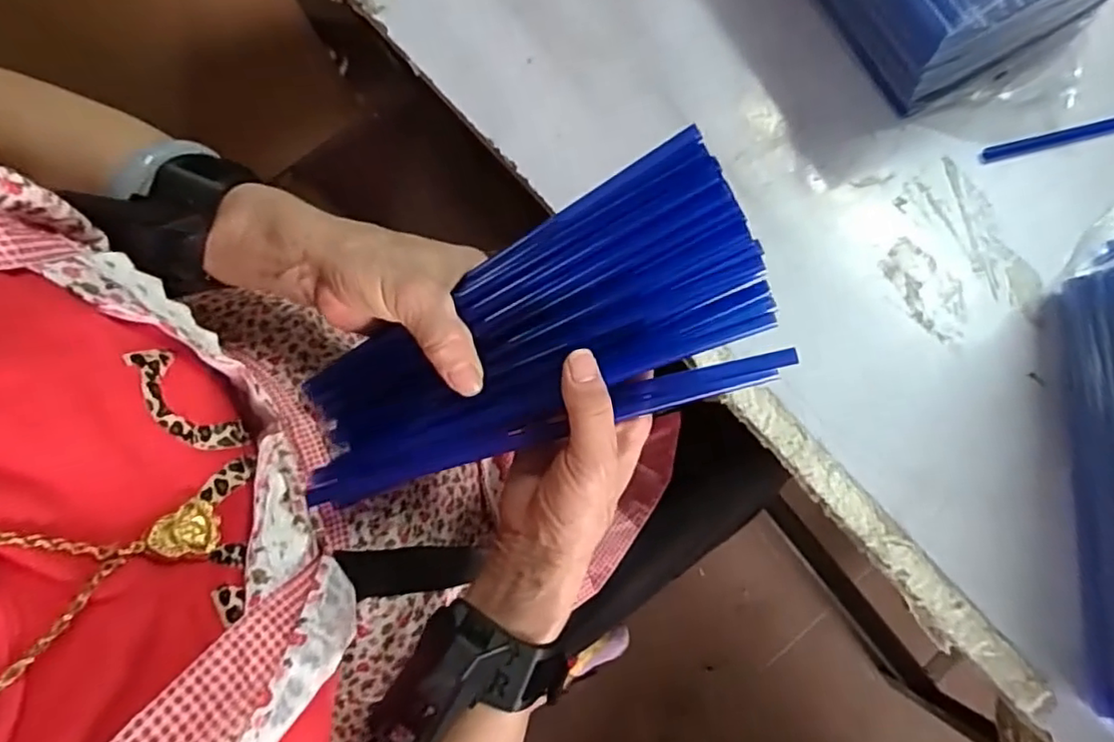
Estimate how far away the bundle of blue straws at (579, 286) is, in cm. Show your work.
Edges: (307, 394), (760, 246)
Actual span ≈ 24.2 cm
Span in the image = sqrt((760 - 307)^2 + (394 - 246)^2) = 477 px
Focal length ≈ 620 px
Depth = focal length * actual span / span in the image = 620 * 24.2 / 477 = 31.5 cm
